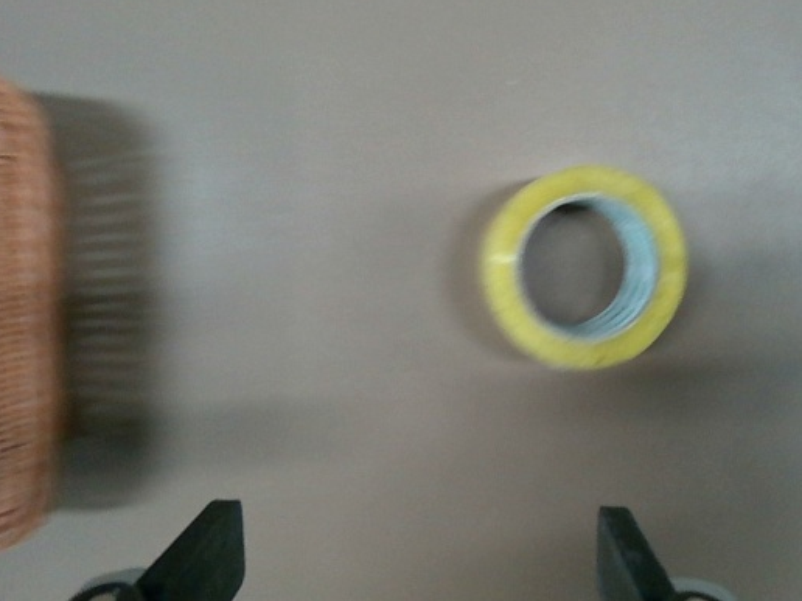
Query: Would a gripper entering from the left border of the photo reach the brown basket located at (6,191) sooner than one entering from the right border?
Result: yes
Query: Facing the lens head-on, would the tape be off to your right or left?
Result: left
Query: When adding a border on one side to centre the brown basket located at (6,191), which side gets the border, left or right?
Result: left
